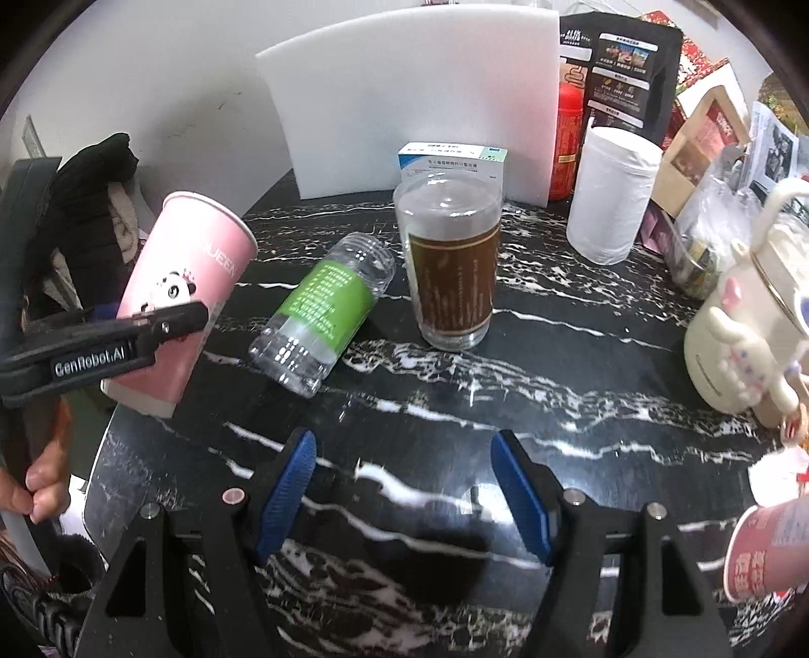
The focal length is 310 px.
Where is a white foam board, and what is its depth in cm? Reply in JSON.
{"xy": [344, 126], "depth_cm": 31.5}
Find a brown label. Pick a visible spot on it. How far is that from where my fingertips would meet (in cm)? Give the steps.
Where the fingertips would meet: at (404, 435), depth ≈ 12.9 cm
Brown label: at (456, 273), depth ≈ 16.6 cm
Forward = object depth − fingertip depth = 16.6 − 12.9 = 3.7 cm
Right of the fingertips ≈ 2.9 cm
Down from the fingertips ≈ -7.8 cm
Total distance = √(forward² + right² + down²) = √(3.7² + 2.9² + (-7.8)²) = 9.1 cm
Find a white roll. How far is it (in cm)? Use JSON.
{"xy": [619, 165], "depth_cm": 17.7}
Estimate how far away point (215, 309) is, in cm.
17.2
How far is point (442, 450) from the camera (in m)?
0.20
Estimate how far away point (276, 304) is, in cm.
29.6
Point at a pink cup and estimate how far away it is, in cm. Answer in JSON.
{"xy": [197, 250], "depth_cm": 15.2}
